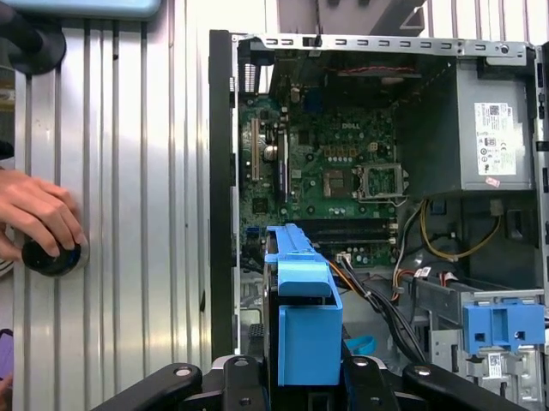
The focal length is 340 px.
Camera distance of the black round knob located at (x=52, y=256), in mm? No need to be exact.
415
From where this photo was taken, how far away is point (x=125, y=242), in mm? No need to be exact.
478
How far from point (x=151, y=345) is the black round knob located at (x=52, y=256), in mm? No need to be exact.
177
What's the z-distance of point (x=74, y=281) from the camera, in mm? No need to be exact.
470
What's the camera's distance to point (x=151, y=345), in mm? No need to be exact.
474
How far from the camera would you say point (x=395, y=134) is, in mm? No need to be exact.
500
